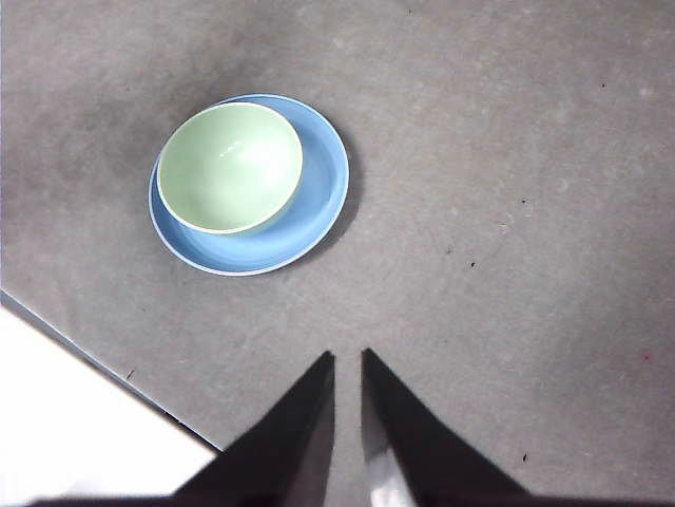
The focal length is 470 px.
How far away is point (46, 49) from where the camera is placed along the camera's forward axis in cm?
59.6

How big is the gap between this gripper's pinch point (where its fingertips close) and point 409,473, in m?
0.05

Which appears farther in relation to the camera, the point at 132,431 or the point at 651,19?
the point at 651,19

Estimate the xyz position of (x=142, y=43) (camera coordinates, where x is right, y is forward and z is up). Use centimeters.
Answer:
(-24.8, 58.4, 25.4)

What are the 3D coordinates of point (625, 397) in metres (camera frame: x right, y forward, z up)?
(0.230, 0.393, -0.120)

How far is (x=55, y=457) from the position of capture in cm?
41.9

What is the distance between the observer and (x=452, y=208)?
46.6cm

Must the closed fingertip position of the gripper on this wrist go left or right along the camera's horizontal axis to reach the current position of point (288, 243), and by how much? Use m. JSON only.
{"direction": "left", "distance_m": 0.057}

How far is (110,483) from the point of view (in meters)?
0.41

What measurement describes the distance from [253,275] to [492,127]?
0.29 meters

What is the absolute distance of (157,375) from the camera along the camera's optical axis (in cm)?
43.8

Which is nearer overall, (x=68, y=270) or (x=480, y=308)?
(x=480, y=308)

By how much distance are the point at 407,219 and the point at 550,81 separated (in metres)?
0.22

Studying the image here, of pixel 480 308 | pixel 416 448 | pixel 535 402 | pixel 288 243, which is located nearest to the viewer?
pixel 416 448

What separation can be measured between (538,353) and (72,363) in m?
0.42

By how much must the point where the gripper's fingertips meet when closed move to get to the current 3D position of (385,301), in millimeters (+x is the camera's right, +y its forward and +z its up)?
(36, 317, -16)

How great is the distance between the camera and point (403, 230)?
46.3 centimetres

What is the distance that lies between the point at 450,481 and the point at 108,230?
505 millimetres

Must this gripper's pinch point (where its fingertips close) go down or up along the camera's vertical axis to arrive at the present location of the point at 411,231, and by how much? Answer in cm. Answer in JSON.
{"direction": "up", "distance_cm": 4.9}

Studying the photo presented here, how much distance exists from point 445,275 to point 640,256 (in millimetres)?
174

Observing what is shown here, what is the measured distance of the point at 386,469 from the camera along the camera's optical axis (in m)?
0.09

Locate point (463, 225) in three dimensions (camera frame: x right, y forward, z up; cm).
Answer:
(11.3, 45.9, 2.6)

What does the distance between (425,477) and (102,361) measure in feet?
1.49

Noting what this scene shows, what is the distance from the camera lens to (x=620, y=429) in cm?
38.6

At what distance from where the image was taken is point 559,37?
20.63 inches

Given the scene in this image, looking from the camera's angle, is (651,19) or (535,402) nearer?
(535,402)

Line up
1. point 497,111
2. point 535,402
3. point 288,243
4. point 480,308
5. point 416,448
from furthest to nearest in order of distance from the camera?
1. point 497,111
2. point 288,243
3. point 480,308
4. point 535,402
5. point 416,448
